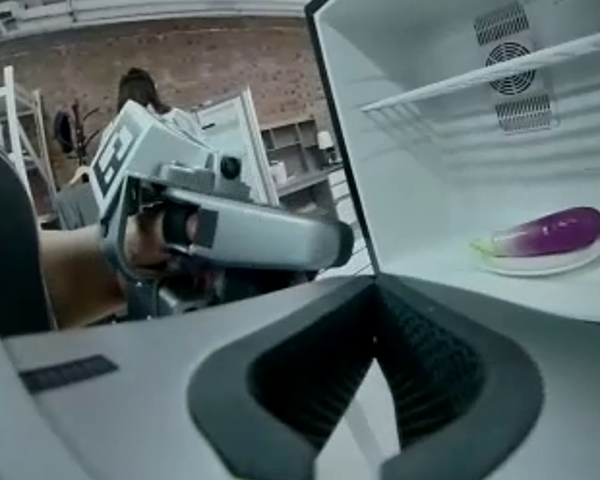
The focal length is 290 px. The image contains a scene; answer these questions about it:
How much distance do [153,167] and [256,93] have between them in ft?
10.03

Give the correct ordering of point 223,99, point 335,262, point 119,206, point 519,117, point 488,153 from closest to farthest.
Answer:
point 335,262
point 119,206
point 519,117
point 488,153
point 223,99

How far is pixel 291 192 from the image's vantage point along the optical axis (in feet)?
9.40

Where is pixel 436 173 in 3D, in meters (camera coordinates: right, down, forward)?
(0.250, -0.115, 0.494)

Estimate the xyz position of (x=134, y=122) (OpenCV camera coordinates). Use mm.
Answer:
(-109, -66, 174)

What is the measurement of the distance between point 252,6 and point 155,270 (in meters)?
3.21

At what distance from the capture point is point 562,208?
33.6cm

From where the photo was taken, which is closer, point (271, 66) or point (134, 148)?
point (134, 148)

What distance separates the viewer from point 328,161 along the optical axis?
10.285 feet

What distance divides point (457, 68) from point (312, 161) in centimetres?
284.8

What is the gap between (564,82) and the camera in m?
0.25

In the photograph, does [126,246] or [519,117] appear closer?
[126,246]

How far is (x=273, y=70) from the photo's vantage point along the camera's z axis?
2861 millimetres

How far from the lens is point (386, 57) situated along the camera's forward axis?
40.3 centimetres

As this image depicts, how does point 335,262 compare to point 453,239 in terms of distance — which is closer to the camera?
point 335,262

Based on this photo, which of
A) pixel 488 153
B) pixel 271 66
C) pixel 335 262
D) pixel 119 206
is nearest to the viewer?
pixel 335 262

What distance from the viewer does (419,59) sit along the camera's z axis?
1.387 feet

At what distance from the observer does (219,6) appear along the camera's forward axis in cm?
227.3

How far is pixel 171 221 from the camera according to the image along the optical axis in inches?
6.63

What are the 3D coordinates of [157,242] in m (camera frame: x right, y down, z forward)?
(-0.081, 0.005, 0.173)

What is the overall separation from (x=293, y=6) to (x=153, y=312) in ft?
11.17

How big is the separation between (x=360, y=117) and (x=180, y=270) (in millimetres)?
335

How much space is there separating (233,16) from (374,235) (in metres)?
3.20
